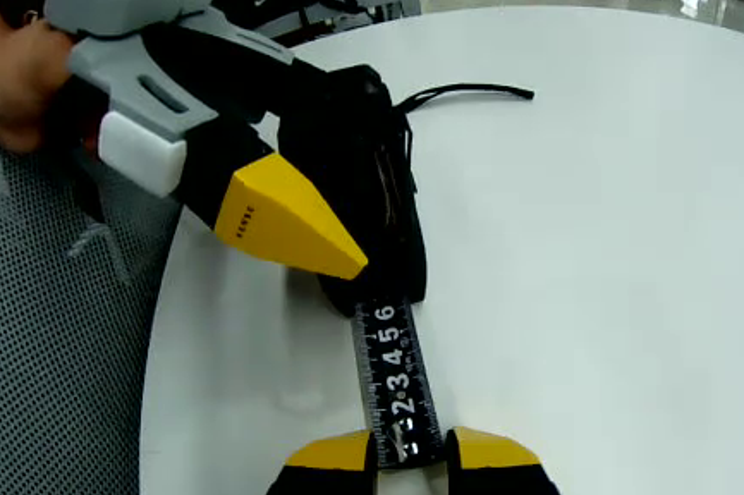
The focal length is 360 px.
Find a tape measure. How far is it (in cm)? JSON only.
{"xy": [399, 406], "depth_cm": 12.0}
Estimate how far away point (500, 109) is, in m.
0.246
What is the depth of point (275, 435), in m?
0.132
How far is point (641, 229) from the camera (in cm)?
17.0
